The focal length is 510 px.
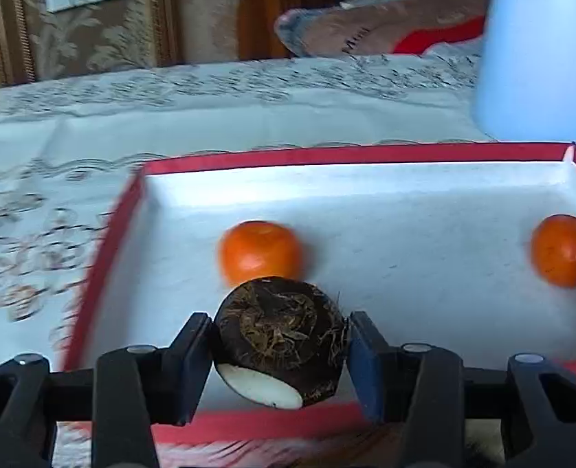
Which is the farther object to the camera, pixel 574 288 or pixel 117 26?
pixel 117 26

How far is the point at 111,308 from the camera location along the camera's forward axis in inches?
9.56

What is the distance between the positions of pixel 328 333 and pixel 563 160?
0.294 metres

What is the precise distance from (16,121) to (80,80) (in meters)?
0.135

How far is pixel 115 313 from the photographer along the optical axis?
0.805ft

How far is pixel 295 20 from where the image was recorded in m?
1.124

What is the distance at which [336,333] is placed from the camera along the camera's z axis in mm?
144

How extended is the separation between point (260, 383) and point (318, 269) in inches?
6.07

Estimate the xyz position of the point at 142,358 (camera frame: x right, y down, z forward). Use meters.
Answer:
(-0.031, 0.027, 0.104)

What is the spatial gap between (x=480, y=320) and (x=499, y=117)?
25.0 cm

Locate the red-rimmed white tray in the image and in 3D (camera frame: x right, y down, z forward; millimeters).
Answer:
(353, 163), at (43, -46, 336)

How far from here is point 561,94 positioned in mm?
383

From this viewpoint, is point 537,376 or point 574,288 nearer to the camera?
point 537,376

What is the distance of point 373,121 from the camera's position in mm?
457

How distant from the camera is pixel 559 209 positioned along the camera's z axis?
32.7cm

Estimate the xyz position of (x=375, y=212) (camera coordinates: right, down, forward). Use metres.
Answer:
(0.056, -0.014, 0.328)

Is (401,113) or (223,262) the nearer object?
(223,262)

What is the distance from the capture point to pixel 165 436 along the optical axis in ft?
0.604
